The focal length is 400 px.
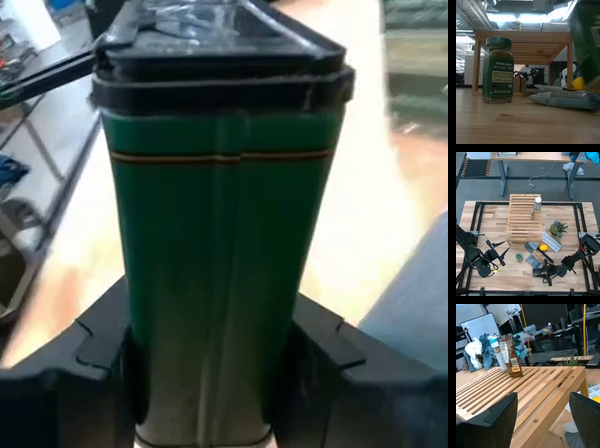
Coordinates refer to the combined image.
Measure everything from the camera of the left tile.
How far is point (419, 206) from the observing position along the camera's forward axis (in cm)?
17.5

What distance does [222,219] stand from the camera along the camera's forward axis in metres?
0.06

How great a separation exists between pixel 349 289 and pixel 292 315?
8.7 cm

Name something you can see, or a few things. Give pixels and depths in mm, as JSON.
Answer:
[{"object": "dark green tin", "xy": [222, 213], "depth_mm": 57}]

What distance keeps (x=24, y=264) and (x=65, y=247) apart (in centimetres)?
3.5

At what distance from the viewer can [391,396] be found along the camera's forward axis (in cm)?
5.1

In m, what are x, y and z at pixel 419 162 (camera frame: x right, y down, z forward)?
(0.086, -0.028, 0.197)

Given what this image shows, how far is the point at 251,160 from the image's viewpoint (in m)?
0.05

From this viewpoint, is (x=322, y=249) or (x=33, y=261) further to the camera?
(x=33, y=261)

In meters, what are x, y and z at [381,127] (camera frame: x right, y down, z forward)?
(0.081, -0.050, 0.226)

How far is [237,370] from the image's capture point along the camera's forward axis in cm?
7.4

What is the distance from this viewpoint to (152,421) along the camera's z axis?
0.258ft

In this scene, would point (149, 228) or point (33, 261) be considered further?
point (33, 261)

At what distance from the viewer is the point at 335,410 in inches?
2.50

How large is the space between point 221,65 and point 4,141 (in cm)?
317.4

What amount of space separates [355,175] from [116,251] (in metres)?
0.12

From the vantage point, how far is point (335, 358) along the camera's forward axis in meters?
0.07
